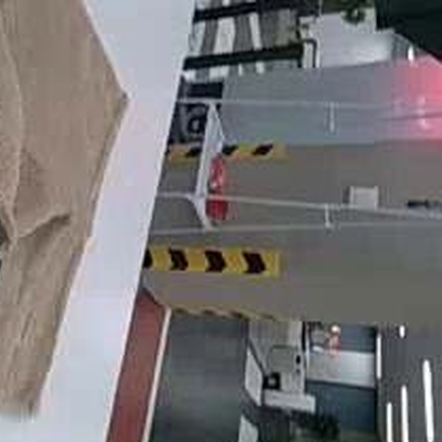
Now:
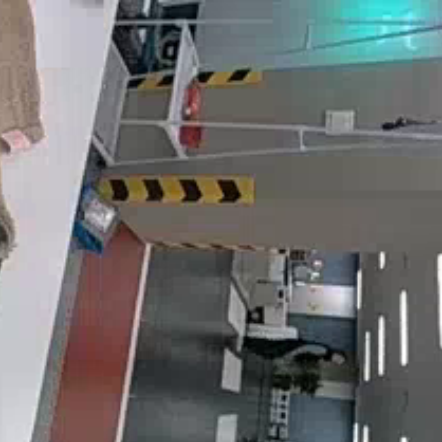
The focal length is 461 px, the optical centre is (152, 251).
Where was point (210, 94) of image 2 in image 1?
[235, 168]
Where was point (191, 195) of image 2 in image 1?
[215, 266]
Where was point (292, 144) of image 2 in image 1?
[318, 221]
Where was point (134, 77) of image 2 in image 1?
hidden
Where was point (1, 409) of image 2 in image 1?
out of view
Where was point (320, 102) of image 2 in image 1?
[343, 179]
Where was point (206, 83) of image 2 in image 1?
[230, 157]
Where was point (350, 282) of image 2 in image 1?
[369, 348]
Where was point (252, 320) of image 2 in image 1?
[268, 386]
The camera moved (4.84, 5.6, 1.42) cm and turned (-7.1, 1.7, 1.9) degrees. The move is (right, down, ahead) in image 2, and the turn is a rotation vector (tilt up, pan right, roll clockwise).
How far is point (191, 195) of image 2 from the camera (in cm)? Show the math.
In image 1: (215, 266)
Lens distortion: small
Corrected for the turn = (215, 266) rotated by (7.1, -1.7, -1.9) degrees = (201, 207)
Shift in y = 207 - 195 = 12 px
Pixels from centre = 207 - 251 = -44 px
Depth = (focal length · move down - pixels from centre · move ahead) / shift = (461 · 5.6 - (-44) · 1.42) / 12 = (2581.6 - (-62.48)) / 12 = 2644.08 / 12 = 220.3 cm
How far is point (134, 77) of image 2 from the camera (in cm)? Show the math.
In image 1: hidden, so can't triangulate
Depth by eye ≈ 248.4 cm
